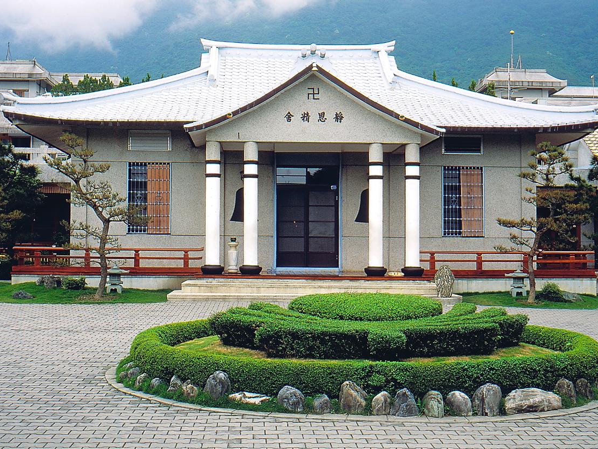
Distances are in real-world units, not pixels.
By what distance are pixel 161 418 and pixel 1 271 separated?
16.7 meters

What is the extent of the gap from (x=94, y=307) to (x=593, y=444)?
38.5 feet

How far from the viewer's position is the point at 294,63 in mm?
22631

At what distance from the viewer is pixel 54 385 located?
26.9ft

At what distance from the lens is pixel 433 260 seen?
18220mm

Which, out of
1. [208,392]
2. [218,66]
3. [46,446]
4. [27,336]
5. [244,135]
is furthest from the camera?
[218,66]

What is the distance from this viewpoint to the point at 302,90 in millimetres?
17157

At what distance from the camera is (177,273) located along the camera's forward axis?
18.0 meters

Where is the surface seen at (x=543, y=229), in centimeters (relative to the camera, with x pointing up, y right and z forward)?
(-12, 586, 1606)

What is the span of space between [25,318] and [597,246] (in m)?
13.9

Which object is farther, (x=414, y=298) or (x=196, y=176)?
(x=196, y=176)

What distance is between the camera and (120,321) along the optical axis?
1329 centimetres

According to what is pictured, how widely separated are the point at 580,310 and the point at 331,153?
799 cm

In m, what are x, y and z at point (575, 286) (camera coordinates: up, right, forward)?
(-1.72, 7.62, 18.45)

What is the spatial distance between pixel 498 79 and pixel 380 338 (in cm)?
4331

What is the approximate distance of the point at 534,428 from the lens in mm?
6597

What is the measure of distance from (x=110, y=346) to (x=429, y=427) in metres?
5.91

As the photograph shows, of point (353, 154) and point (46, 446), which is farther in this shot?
point (353, 154)

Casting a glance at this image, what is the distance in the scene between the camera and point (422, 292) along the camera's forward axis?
1637 cm

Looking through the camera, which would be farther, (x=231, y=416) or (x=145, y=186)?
(x=145, y=186)

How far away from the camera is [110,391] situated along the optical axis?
789 cm

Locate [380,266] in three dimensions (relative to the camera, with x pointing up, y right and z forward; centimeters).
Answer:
(-108, 208, 1719)

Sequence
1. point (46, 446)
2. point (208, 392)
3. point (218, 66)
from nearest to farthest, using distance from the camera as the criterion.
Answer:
1. point (46, 446)
2. point (208, 392)
3. point (218, 66)
